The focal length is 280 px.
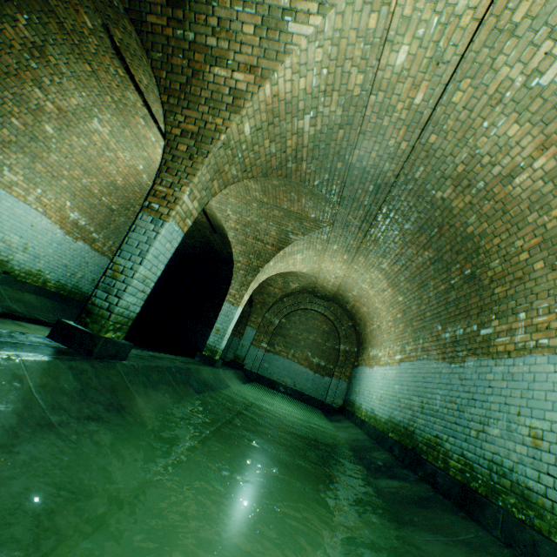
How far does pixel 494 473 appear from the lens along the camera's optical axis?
10.0ft

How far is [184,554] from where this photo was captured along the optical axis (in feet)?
5.18

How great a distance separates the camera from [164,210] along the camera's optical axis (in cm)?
367

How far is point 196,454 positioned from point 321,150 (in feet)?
15.5

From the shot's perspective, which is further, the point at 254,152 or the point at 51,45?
the point at 51,45

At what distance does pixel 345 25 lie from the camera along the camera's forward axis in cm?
305

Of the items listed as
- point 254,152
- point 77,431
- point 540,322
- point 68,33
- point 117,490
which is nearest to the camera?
point 117,490

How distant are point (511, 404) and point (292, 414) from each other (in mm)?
6679

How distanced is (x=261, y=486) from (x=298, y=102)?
4678 millimetres

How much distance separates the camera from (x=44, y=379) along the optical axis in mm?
2188

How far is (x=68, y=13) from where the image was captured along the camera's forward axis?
425 centimetres

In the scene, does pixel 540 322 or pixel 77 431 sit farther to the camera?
pixel 540 322

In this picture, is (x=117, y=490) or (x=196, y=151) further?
(x=196, y=151)

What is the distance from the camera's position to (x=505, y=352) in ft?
11.5

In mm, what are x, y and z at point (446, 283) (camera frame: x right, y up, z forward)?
(3142, -90, 5223)

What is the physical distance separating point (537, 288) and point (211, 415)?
15.0 ft

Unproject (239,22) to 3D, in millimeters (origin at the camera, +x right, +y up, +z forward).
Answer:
(-451, 2982, 3240)

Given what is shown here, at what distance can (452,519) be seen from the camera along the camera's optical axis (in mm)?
2936

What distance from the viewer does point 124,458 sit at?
2027mm

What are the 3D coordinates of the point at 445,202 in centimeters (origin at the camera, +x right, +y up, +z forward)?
(271, 124, 453)

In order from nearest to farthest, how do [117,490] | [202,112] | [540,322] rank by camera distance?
1. [117,490]
2. [540,322]
3. [202,112]

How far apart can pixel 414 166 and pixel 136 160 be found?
22.6 feet

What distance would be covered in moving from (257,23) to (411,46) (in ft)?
5.71
